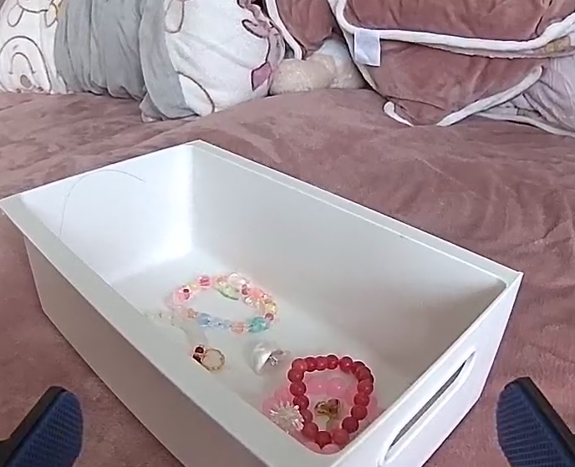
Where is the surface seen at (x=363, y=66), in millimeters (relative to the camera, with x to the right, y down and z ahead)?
(136, -301, 883)

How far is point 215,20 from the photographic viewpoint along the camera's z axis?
0.75 m

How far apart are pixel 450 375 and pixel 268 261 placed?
0.652 ft

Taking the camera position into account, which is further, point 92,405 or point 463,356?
point 92,405

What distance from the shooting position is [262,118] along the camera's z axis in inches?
27.86

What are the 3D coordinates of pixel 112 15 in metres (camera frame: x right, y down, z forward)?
(-0.374, -0.466, 0.983)

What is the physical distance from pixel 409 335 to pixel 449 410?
74 millimetres

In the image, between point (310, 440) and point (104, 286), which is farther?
point (310, 440)

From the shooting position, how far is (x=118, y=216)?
0.40 metres

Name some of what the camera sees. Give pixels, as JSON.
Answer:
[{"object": "red bead bracelet", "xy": [332, 392]}, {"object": "small ring", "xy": [208, 357]}, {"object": "pastel bead bracelet", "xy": [227, 304]}]

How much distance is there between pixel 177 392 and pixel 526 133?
793 mm

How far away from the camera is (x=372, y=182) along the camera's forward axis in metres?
0.62

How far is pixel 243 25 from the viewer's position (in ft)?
2.49

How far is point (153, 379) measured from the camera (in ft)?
0.73

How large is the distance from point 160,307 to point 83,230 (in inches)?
3.33

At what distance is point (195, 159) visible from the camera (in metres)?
0.42

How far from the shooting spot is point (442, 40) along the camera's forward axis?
74.9 centimetres

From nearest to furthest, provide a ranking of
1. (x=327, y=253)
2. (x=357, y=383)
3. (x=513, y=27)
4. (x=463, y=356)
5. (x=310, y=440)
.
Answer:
(x=463, y=356)
(x=310, y=440)
(x=357, y=383)
(x=327, y=253)
(x=513, y=27)
